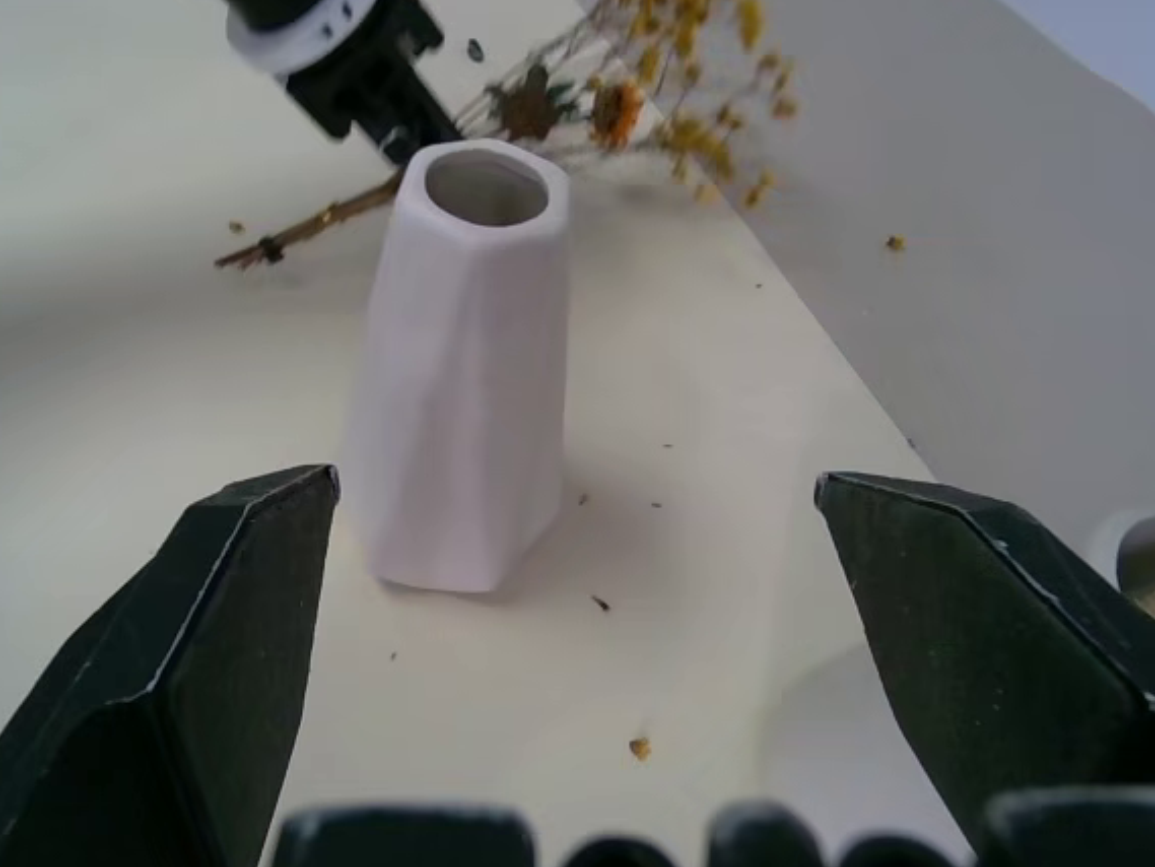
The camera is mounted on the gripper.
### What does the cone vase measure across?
5.6cm.

